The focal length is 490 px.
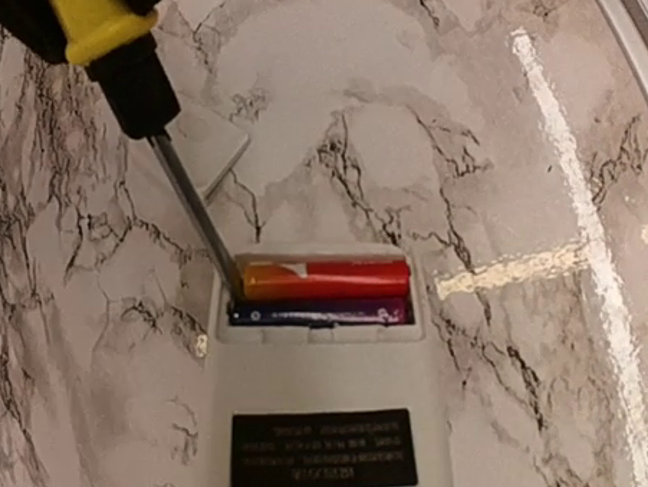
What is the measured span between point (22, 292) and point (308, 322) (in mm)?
179

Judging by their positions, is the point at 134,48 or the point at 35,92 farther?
the point at 35,92

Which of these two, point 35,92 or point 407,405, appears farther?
point 35,92

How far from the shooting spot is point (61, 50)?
7.6 centimetres

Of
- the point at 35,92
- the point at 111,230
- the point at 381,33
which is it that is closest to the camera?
the point at 381,33

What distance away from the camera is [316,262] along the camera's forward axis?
12.5 centimetres

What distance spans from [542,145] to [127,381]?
0.18 m

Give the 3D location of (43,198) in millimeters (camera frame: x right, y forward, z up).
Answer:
(-140, 216, 24)

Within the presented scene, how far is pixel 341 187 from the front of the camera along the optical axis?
17.2 cm

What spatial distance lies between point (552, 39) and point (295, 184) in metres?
0.11

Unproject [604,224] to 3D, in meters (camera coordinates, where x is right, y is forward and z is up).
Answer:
(0.093, 0.144, 0.007)

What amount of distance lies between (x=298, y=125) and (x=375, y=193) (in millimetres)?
41

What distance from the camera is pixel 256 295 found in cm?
11.9

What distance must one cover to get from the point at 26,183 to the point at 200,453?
0.661 ft

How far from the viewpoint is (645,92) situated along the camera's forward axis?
14.5 centimetres

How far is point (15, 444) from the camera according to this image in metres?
0.20

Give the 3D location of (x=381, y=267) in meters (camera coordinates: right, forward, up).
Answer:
(0.015, 0.123, -0.006)

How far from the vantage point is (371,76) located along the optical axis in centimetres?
17.5

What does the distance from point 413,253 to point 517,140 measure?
0.05 m

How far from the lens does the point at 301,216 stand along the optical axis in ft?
0.57

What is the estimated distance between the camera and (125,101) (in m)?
0.08

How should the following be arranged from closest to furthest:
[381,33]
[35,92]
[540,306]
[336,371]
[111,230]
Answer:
[336,371]
[540,306]
[381,33]
[111,230]
[35,92]
